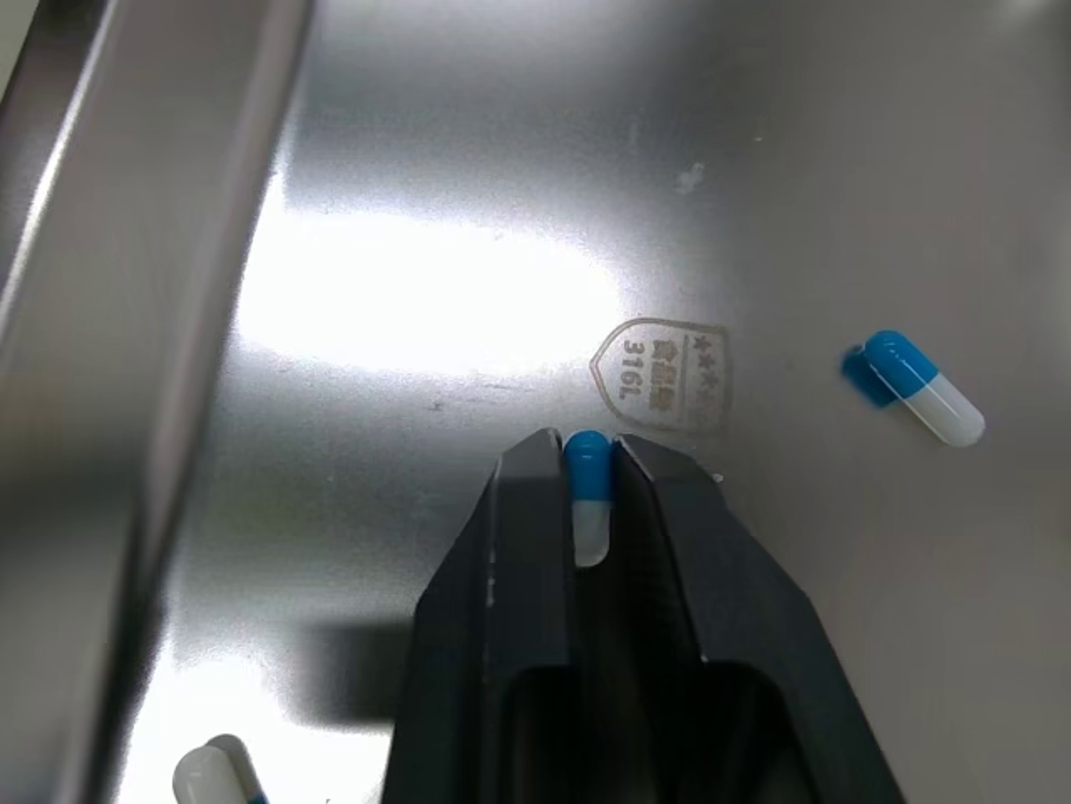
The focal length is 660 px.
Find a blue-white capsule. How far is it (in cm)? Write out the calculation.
Position in the image: (906, 369)
Opposite edges: (871, 336), (977, 442)
Apparent size = sqrt((977 - 871)**2 + (442 - 336)**2) = 150 px
Physical size ~ 2.7 cm
Depth = focal length * physical size / apparent size = 660 * 2.7 / 150 = 11.9 cm
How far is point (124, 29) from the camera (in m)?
0.111
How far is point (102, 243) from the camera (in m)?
0.103
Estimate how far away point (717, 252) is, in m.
0.119
